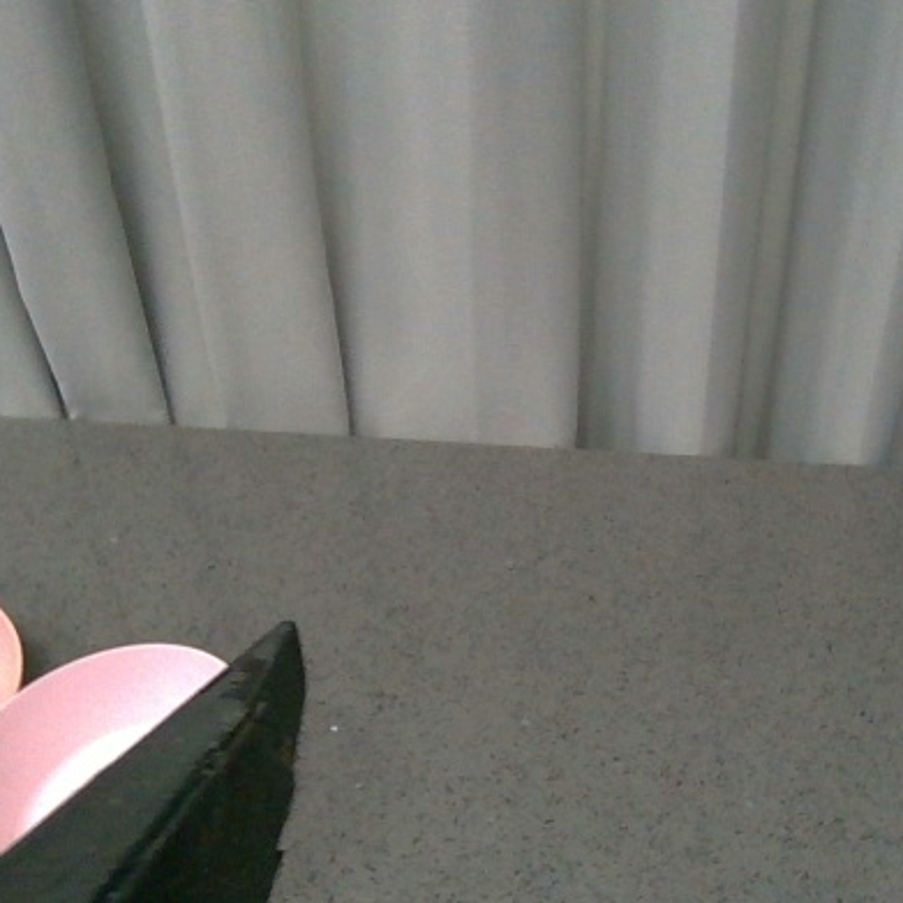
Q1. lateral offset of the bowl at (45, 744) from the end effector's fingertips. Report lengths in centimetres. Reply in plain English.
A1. The sideways correction needed to align the end effector with the bowl at (45, 744) is 23.5 centimeters to the left.

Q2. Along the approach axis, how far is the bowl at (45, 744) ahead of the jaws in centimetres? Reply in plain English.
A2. The approach depth from the fingertips to the bowl at (45, 744) is about 21.3 centimeters.

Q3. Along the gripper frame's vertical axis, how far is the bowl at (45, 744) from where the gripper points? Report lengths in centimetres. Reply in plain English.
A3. The up/down move of the end effector in its own frame that lines it up with the bowl at (45, 744) is 25.9 centimeters down.

